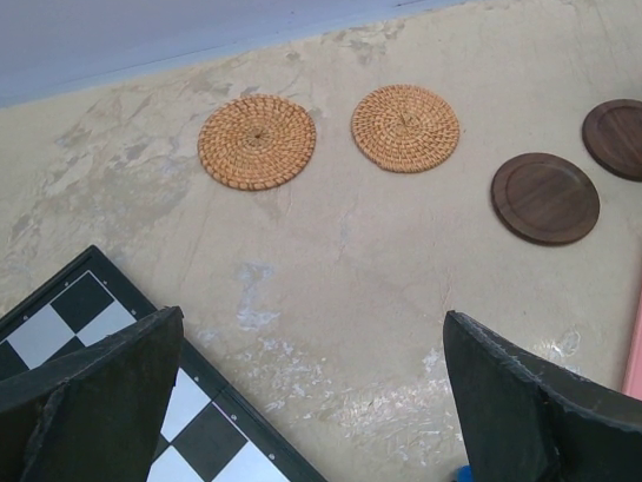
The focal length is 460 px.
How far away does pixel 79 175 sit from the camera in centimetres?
42.0

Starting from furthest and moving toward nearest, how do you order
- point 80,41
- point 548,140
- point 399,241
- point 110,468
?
point 80,41 → point 548,140 → point 399,241 → point 110,468

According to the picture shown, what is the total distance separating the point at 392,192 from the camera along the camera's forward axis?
39.6 centimetres

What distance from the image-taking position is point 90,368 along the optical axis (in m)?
0.095

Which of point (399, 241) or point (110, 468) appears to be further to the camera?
point (399, 241)

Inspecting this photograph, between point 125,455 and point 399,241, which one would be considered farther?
point 399,241

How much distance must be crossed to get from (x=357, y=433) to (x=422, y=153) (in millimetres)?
239

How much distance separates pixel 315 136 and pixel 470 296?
0.198 meters

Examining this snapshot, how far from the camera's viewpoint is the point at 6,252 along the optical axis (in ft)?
1.273

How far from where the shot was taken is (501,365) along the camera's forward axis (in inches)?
3.82

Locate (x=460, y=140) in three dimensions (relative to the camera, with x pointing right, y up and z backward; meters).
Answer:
(0.128, 0.092, -0.417)

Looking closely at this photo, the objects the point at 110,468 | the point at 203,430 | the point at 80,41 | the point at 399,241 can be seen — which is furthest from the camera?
the point at 80,41

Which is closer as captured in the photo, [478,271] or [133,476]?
[133,476]

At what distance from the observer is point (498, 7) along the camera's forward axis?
1.627ft

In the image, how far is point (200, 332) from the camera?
349 millimetres

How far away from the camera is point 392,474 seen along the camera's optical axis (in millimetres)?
298

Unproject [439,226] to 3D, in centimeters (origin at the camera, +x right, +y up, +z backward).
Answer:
(9.9, 1.2, -37.8)

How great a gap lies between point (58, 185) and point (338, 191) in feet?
0.823

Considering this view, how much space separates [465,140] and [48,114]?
401 millimetres

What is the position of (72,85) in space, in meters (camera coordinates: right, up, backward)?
(-0.253, 0.158, -0.475)

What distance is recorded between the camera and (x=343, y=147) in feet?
1.376

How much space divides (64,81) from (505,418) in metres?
0.528

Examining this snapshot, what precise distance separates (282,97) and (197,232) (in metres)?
0.161
